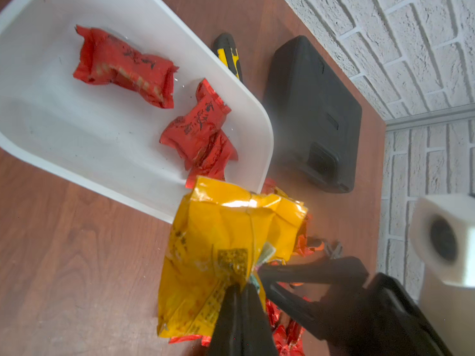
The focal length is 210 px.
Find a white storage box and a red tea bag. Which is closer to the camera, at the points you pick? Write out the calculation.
White storage box: pixel (85, 131), depth ~ 21.2 cm
Red tea bag: pixel (111, 62), depth ~ 19.1 cm
Comparison: 19.1 < 21.2
Closer: red tea bag
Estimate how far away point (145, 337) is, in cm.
24.2
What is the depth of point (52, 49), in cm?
19.2
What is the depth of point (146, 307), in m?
0.24
